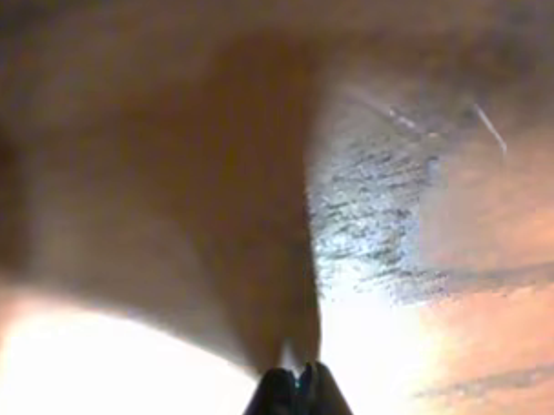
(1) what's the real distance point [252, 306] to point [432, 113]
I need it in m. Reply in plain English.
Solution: The distance from point [252, 306] to point [432, 113] is 0.039 m.
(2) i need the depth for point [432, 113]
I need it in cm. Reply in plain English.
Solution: The camera sees point [432, 113] at a depth of 7.5 cm.
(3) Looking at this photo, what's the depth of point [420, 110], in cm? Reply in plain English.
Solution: Seen from the camera, point [420, 110] lies at a depth of 7.4 cm.
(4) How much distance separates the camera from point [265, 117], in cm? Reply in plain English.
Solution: The camera sees point [265, 117] at a depth of 7.3 cm.
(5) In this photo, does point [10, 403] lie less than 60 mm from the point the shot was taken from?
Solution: no
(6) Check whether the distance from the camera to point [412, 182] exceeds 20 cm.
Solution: no
